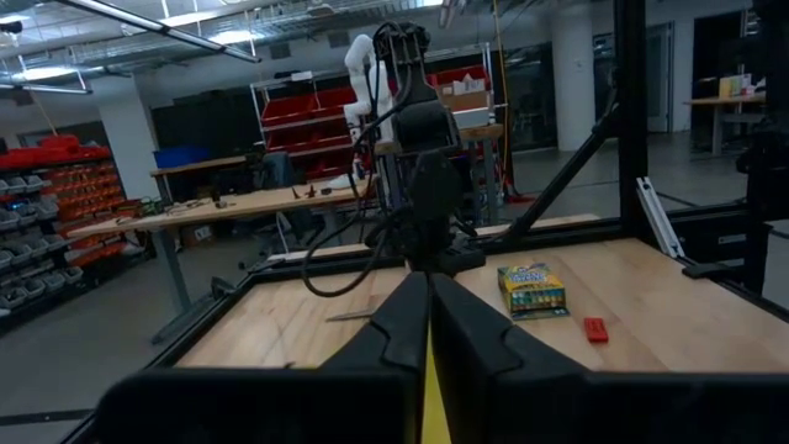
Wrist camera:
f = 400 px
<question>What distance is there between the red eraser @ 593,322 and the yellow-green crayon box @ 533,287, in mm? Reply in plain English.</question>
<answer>As the crow flies, the red eraser @ 593,322 to the yellow-green crayon box @ 533,287 is 84 mm.</answer>
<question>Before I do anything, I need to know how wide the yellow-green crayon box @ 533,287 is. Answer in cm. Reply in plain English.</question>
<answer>Measured across, the yellow-green crayon box @ 533,287 comes to 7.7 cm.</answer>
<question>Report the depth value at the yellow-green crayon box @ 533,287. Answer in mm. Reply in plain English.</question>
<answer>Seen from the camera, the yellow-green crayon box @ 533,287 lies at a depth of 527 mm.</answer>
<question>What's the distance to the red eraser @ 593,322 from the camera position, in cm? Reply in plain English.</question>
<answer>Measured from the camera, the red eraser @ 593,322 is 47.1 cm away.</answer>
